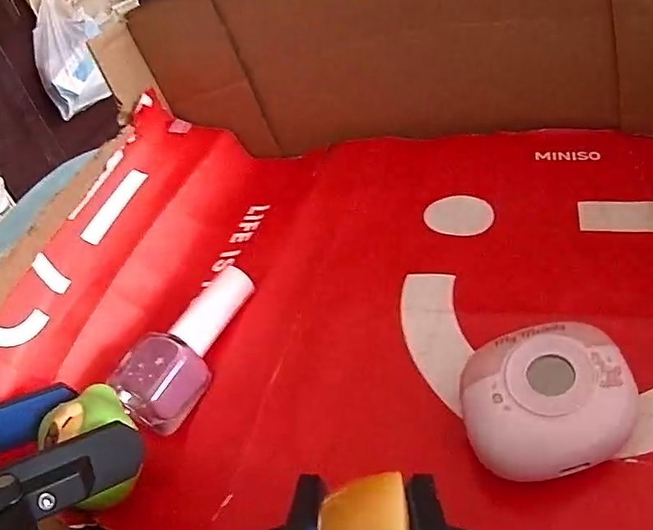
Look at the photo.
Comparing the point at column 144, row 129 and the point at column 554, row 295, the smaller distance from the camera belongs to the point at column 554, row 295.
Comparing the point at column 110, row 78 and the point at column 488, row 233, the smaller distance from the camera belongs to the point at column 488, row 233.
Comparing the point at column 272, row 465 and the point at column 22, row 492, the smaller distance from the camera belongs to the point at column 22, row 492.
